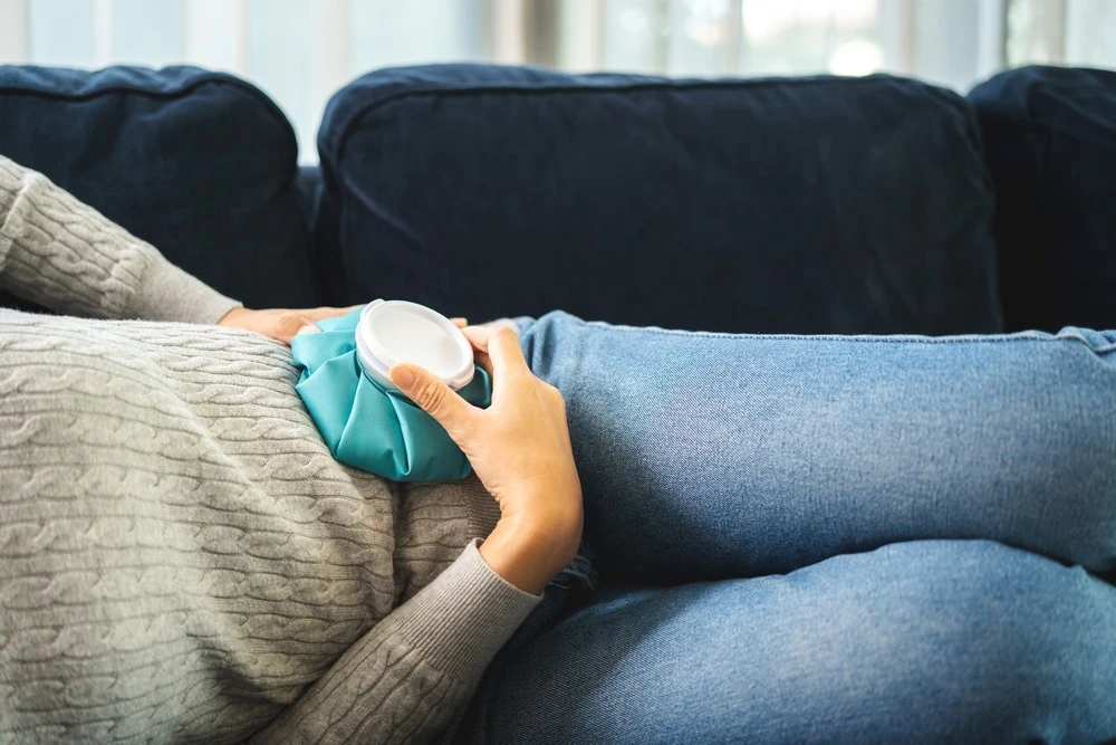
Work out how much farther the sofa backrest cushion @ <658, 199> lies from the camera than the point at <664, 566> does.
about 0.32m

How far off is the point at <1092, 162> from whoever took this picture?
about 1.47m

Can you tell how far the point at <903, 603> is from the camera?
about 0.92m

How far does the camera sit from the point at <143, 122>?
about 1.27m

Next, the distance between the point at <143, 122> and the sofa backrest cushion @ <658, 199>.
about 0.46m

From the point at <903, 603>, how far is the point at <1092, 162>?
about 0.72m

